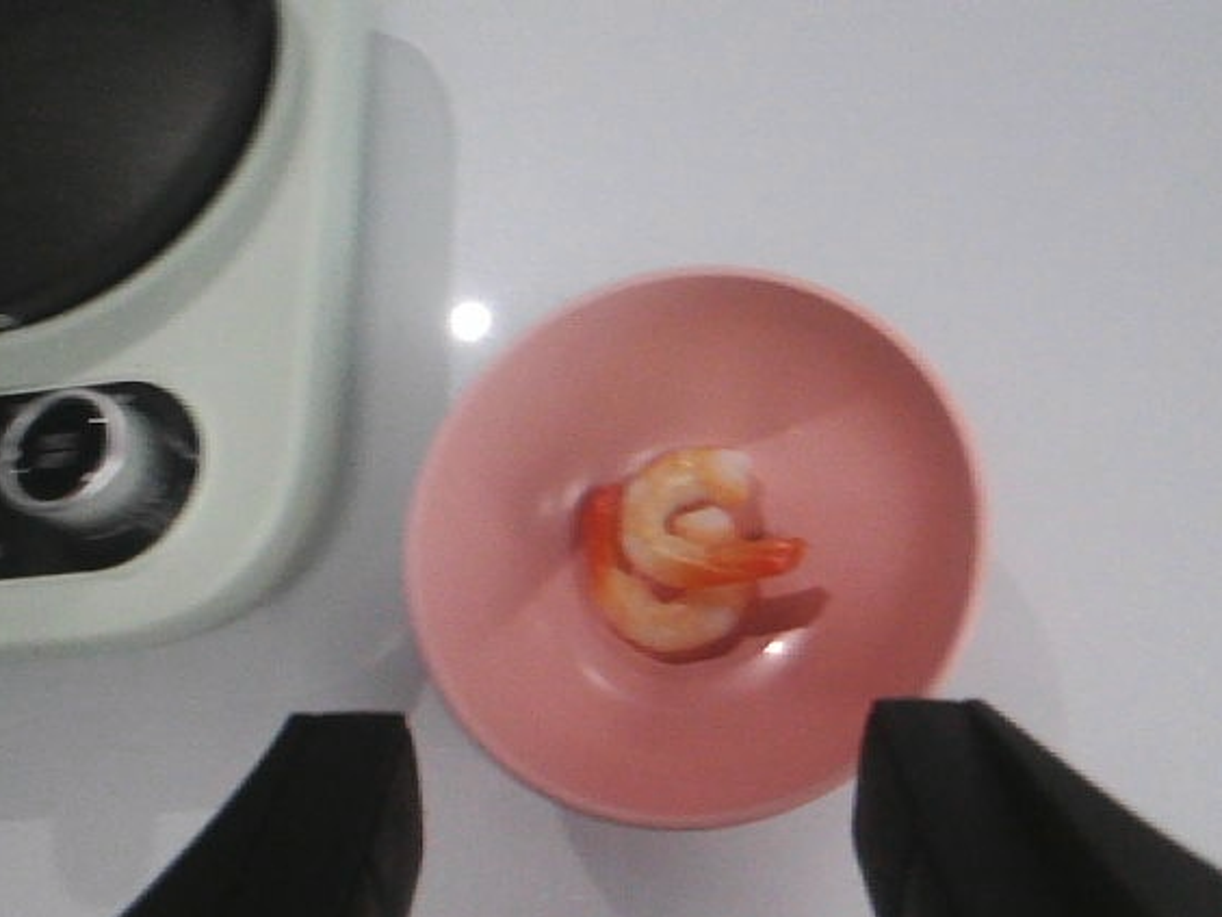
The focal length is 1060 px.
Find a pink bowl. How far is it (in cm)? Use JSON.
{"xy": [510, 545], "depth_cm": 27.9}
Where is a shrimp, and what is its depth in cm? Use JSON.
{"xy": [681, 549], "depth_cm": 28.4}
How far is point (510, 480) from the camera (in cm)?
27.8
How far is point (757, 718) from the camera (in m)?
0.27
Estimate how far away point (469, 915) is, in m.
0.29
